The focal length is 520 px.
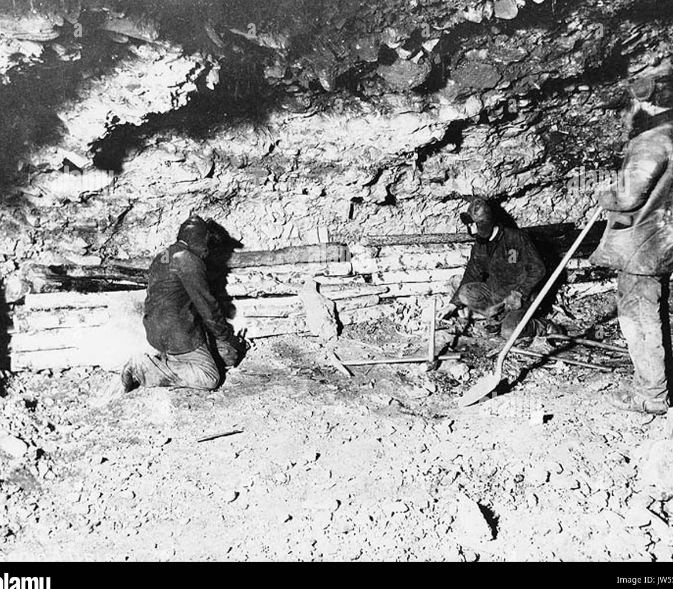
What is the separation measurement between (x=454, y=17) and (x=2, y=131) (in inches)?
153

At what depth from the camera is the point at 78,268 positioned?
523cm

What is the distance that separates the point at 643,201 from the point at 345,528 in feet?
9.87

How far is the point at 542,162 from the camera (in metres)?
5.80

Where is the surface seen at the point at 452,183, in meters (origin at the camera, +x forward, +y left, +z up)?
(5.85, -1.31, 1.26)

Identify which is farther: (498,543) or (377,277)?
(377,277)

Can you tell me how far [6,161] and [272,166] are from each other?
7.92 ft

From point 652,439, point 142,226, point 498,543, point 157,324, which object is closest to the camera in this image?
point 498,543

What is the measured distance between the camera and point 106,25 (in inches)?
146

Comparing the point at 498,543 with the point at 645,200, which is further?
the point at 645,200

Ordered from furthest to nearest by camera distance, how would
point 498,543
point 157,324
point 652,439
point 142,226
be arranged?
point 142,226 → point 157,324 → point 652,439 → point 498,543

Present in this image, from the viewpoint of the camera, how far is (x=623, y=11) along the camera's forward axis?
4.20 metres

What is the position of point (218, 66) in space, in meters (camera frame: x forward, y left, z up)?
(4.31, 0.98, 1.90)

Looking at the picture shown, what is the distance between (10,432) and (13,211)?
7.25ft

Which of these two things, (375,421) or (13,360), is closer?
(375,421)

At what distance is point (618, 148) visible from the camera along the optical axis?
18.4 feet

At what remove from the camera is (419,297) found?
5.81 m

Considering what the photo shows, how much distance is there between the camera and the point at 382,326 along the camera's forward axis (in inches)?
222

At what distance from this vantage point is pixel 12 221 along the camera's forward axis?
16.4 feet

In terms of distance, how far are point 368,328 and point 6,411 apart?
334cm

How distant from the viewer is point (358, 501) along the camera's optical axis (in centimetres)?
324

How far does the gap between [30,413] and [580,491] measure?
408cm

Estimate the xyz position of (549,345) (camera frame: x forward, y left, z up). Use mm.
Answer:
(5078, -2086, -500)
